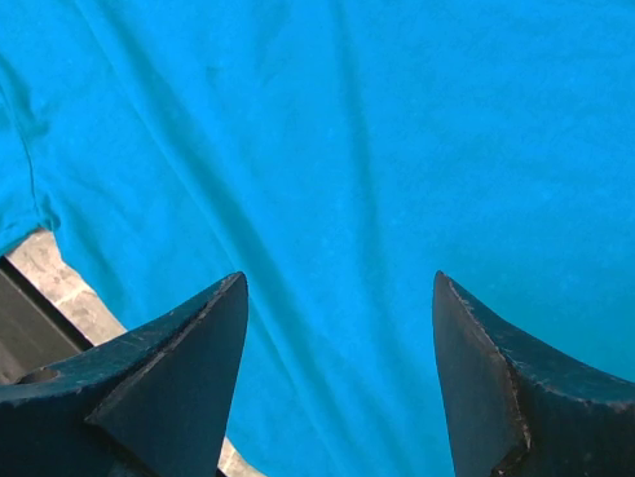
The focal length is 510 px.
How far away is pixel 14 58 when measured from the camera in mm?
304

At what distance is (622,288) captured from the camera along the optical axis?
0.22 meters

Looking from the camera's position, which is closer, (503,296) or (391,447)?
(503,296)

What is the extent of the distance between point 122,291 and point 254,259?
0.278 ft

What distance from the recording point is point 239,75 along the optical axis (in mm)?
265

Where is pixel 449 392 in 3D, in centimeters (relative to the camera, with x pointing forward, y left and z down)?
(11.9, -3.1, 3.6)

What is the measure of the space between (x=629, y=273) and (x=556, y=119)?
7.7 cm

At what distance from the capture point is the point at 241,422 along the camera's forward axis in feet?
0.93

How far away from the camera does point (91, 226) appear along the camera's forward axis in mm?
299

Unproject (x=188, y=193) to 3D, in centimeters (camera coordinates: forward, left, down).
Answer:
(28.0, 6.9, -2.5)

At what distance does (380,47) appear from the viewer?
0.799 feet

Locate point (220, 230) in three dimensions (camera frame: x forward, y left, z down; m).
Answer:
(0.268, 0.050, -0.004)

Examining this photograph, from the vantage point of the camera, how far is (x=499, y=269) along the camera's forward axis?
0.778 feet

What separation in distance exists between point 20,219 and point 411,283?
0.767 feet

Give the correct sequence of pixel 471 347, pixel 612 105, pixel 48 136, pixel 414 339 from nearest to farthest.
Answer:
pixel 471 347 < pixel 612 105 < pixel 414 339 < pixel 48 136

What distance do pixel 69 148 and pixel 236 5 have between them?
12.7 cm

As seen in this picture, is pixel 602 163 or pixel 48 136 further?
pixel 48 136

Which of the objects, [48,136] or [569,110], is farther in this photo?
[48,136]

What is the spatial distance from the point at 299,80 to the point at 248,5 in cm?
4.7

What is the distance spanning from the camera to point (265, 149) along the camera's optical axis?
0.27 m

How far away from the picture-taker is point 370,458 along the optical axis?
0.26 m

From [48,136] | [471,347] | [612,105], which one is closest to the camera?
[471,347]

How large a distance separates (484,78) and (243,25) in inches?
4.92
